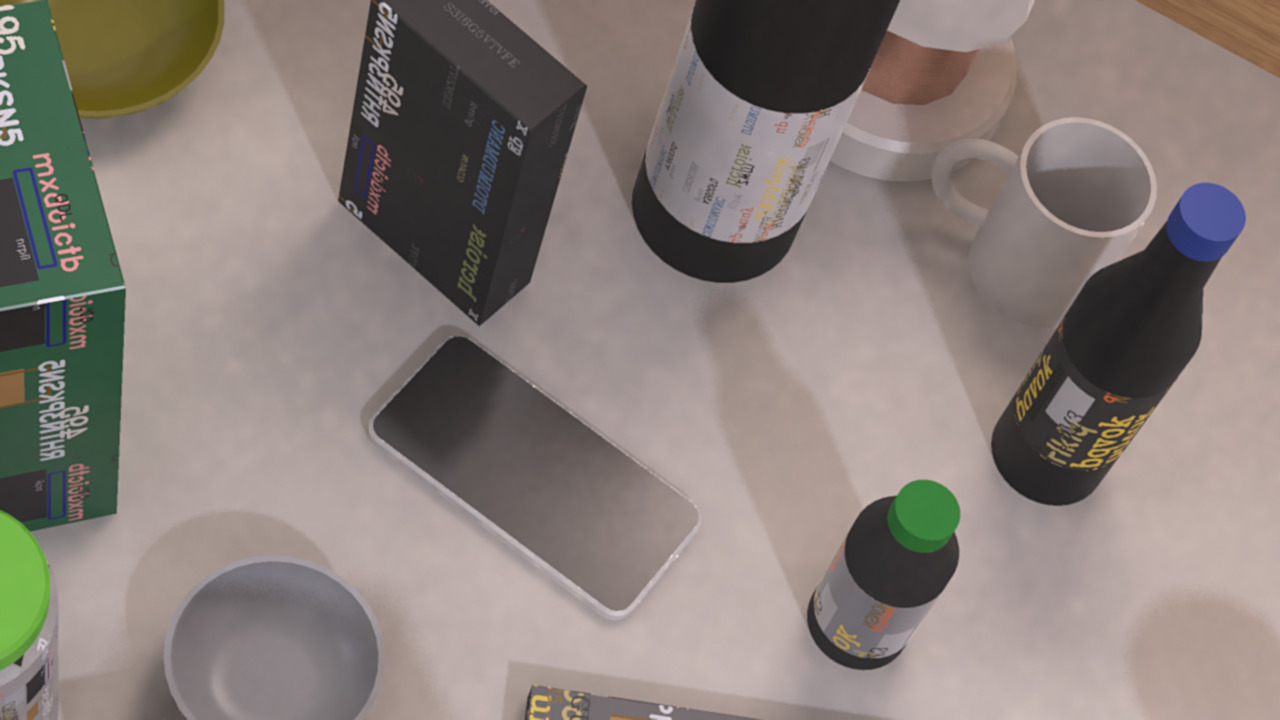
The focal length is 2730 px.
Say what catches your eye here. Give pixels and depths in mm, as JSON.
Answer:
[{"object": "bowl", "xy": [274, 645], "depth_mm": 1252}, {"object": "phone", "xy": [535, 476], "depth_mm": 1314}]

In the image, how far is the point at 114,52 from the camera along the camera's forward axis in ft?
4.570

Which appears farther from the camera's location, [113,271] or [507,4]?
[507,4]

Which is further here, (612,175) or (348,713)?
(612,175)

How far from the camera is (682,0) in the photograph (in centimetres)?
148.1

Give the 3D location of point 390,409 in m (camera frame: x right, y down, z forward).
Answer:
(-0.120, 0.024, 1.318)

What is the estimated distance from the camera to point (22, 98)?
44.40 inches

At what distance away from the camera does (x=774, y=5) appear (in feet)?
3.940

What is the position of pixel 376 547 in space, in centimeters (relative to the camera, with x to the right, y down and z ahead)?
(-12.4, 8.9, 129.0)

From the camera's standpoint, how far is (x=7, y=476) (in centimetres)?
120.5

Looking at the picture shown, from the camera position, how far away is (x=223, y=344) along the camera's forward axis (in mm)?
1328

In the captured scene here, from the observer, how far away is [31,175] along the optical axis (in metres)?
1.111

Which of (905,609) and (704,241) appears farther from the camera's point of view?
(704,241)

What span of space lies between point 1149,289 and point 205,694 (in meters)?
0.462

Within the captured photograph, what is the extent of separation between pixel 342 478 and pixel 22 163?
0.260 meters

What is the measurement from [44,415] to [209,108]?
0.274 m

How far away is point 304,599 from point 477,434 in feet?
0.403

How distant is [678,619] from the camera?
1301 mm
